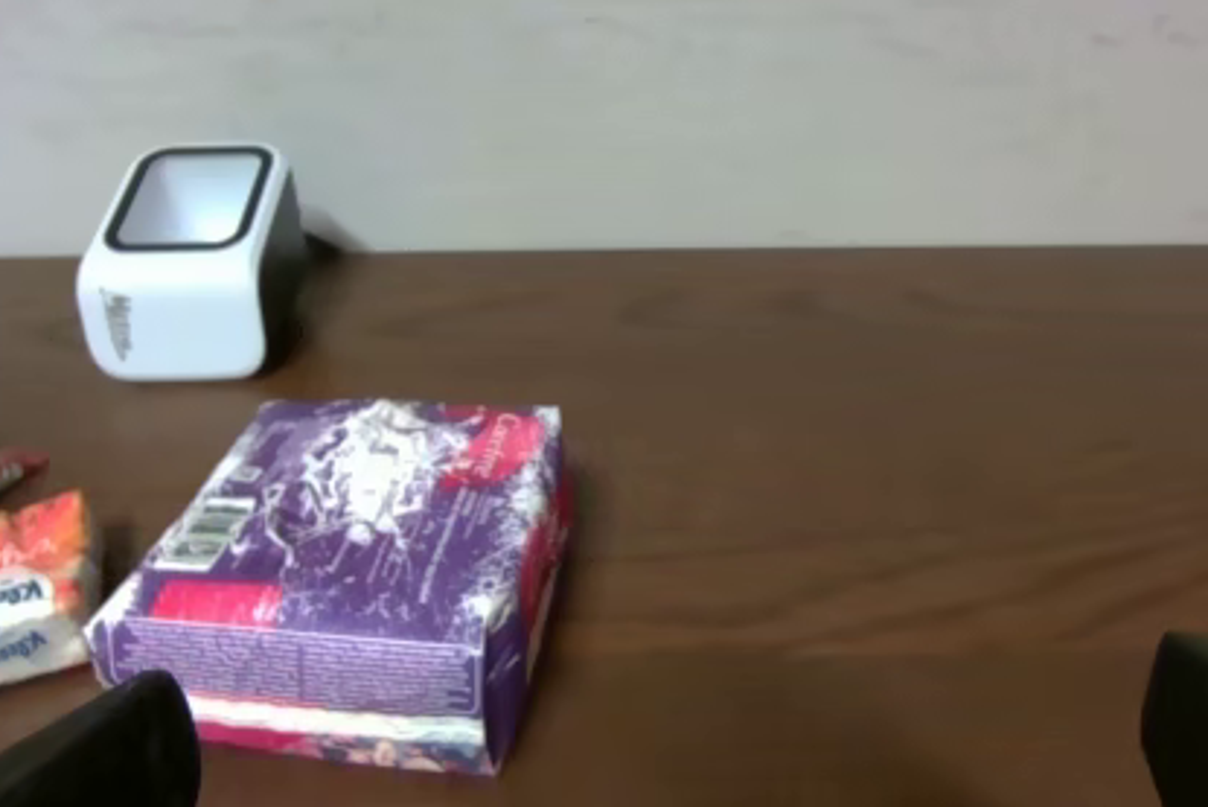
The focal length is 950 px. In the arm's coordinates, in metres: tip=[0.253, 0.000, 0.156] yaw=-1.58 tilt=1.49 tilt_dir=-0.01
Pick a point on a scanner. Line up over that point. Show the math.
Scanner: pixel (187, 260)
Spot straight below the gripper: below the image
Gap right in the image: about -0.221 m
Gap up in the image: about 0.352 m
Image right, in the arm's axes = (cos(yaw), sin(yaw)) = (cos(-1.58), sin(-1.58)) = (-0.009, -1.000)
Image up, in the arm's axes = (-sin(yaw), cos(yaw)) = (1.000, -0.009)
Move = gap right * image right + gap up * image up = -0.221 * (-0.009, -1.000) + 0.352 * (1.000, -0.009) = (0.354, 0.218) m
New position = tip + move = (0.253, 0.000) + (0.354, 0.218) = (0.607, 0.218) m
Distance to move = sqrt(0.354^2 + 0.218^2) = 0.416 m
Already lined up (within 0.02 m)? 0.416 >= 0.02, so no
